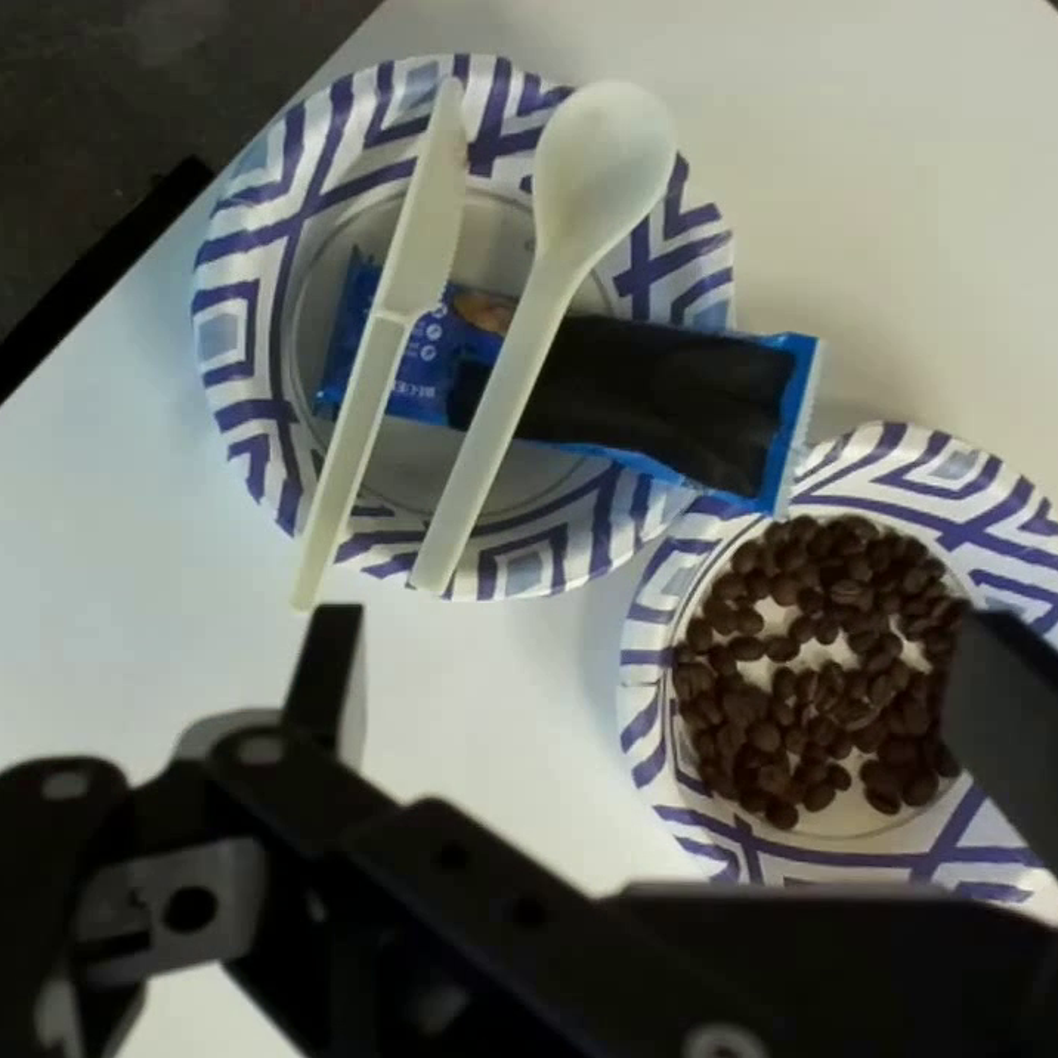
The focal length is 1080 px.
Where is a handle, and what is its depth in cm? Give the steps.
Location: (550, 278)
Edge pixels: (420, 588), (561, 263)
Size in the image = sqrt((561 - 420)^2 + (588 - 263)^2) = 354 px
Real size: about 9.3 cm
Depth = focal length * real size / size in the image = 1080 * 9.3 / 354 = 28.4 cm
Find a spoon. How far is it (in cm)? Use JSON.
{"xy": [609, 142], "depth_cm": 28.9}
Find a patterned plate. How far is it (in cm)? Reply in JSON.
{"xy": [306, 204], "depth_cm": 29.6}
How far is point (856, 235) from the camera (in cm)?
34.2
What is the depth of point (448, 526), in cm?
28.1
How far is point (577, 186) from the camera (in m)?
0.296
